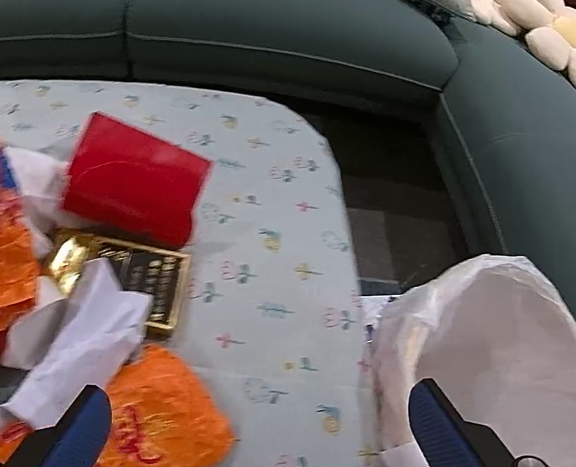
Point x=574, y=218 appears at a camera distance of 57 centimetres.
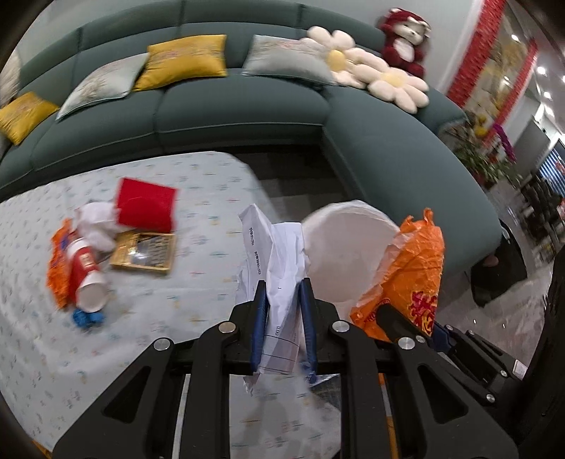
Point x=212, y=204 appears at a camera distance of 33 centimetres.
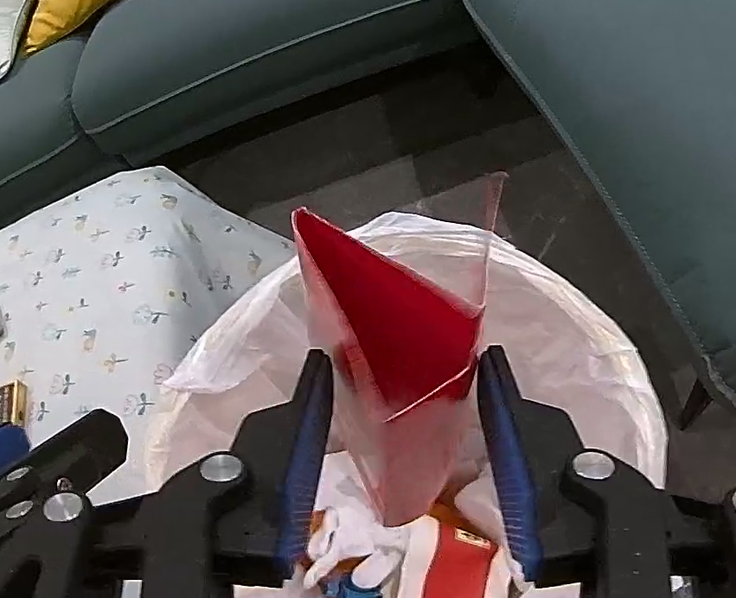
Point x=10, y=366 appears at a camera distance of 38 centimetres.
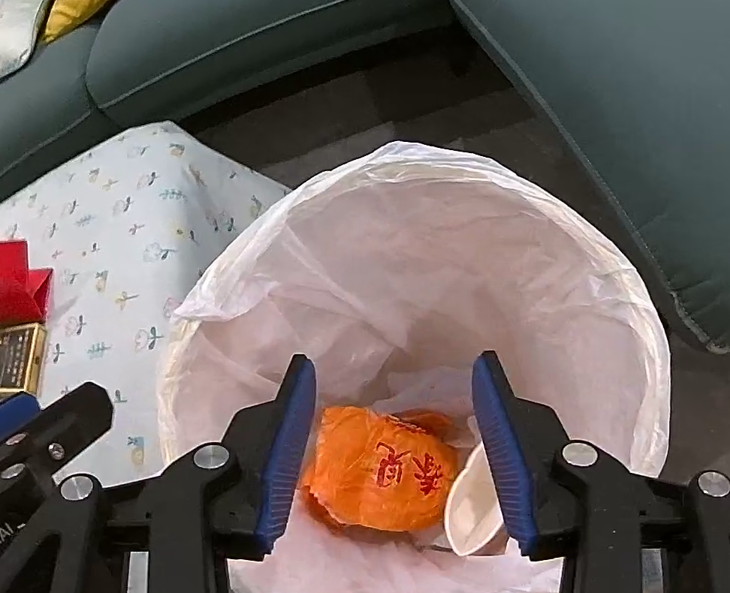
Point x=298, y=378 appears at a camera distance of 12 centimetres.
